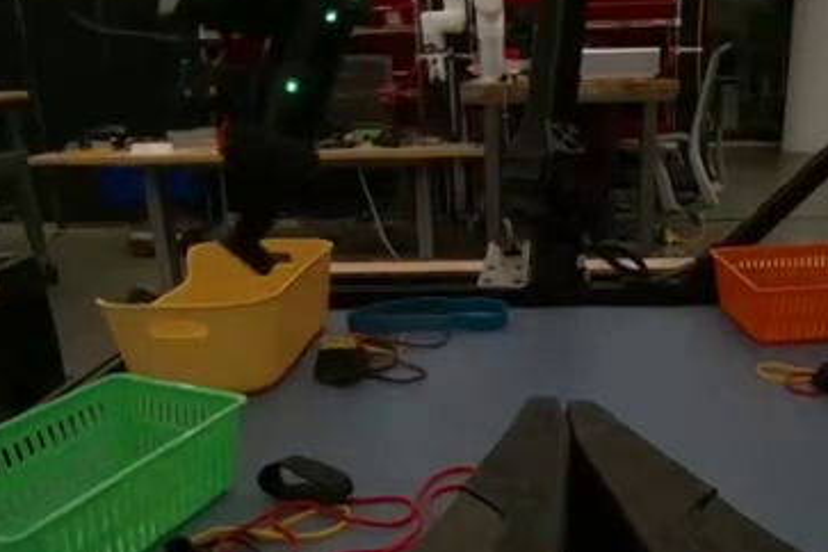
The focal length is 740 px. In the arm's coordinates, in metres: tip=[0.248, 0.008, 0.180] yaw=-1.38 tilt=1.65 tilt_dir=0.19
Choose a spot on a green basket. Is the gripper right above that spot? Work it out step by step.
Green basket: at (3, 512)
Spot straight below the gripper: below the picture
Error right in the picture ≈ -0.295 m
Error up in the picture ≈ 0.262 m
Picture right, in the arm's axes = (cos(yaw), sin(yaw)) = (cos(-1.38), sin(-1.38)) = (0.190, -0.982)
Picture up, in the arm's axes = (-sin(yaw), cos(yaw)) = (0.982, 0.190)
Move = error right * picture right + error up * picture up = -0.295 * (0.190, -0.982) + 0.262 * (0.982, 0.190) = (0.201, 0.339) m
Goal = tip + move = (0.248, 0.008) + (0.201, 0.339) = (0.449, 0.347) m
Distance to move = sqrt(0.201^2 + 0.339^2) = 0.394 m
Lined up (within 0.02 m)? 0.394 >= 0.02, so no
